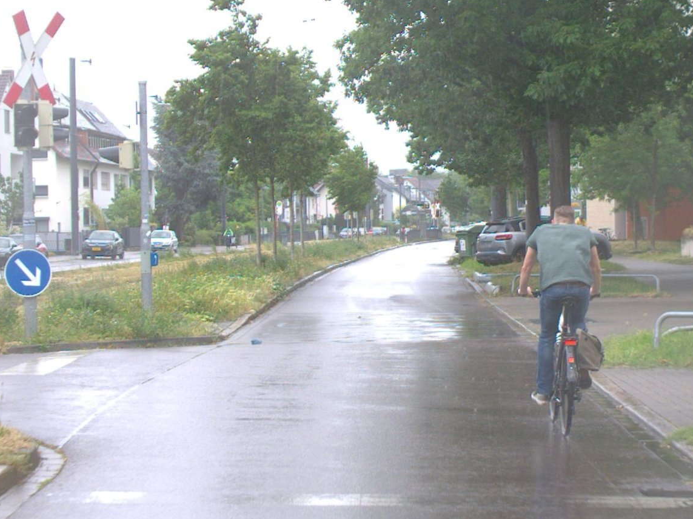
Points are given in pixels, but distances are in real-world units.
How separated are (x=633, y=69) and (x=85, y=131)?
1794cm

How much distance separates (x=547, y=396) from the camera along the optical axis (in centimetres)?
1536

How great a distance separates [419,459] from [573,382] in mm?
1688

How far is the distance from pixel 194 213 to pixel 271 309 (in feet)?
30.7

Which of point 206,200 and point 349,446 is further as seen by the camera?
point 206,200

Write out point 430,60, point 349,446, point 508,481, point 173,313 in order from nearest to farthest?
point 508,481
point 349,446
point 173,313
point 430,60

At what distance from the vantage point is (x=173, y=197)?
26.4 meters

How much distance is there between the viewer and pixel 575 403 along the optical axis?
15098 millimetres

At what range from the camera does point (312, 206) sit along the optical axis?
66921 mm

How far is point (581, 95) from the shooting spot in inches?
1629

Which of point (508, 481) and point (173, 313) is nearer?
point (508, 481)

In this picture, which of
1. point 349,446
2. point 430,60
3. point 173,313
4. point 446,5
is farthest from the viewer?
point 430,60

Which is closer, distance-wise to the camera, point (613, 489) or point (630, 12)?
point (613, 489)

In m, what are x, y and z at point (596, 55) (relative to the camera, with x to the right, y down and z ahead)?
(5.01, -4.06, 41.53)

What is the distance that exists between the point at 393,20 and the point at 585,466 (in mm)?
35691

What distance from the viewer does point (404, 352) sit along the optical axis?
24244 millimetres

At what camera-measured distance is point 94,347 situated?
25.4 metres

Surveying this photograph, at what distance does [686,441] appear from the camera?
1488 centimetres

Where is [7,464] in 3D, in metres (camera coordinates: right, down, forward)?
(-2.00, 1.20, 12.31)

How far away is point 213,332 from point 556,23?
17.7m

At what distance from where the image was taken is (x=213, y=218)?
26.5m

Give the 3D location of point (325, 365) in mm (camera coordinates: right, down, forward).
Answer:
(-233, 1146, 22665)

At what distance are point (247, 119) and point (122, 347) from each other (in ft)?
86.0
